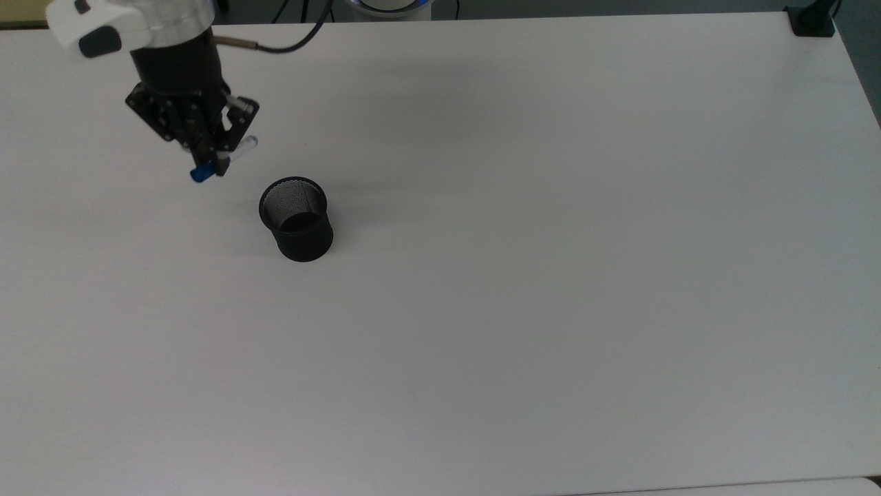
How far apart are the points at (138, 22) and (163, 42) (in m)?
0.025
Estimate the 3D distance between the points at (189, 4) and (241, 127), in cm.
13.5
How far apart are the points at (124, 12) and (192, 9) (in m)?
0.051
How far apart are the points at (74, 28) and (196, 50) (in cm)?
9.4
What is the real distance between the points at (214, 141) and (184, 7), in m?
0.161
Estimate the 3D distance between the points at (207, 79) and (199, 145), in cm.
11.0
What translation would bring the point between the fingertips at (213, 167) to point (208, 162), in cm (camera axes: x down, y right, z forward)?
-0.5, -0.6, 0.0
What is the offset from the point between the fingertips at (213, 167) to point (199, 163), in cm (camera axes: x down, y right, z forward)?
-0.2, -0.9, -1.7
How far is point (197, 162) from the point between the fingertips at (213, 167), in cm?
2.1
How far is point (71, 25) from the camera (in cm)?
48.3
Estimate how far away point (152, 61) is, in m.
0.534
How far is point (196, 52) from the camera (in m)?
0.543
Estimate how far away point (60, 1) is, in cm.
50.2
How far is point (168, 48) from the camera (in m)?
0.535
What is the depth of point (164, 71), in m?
0.542
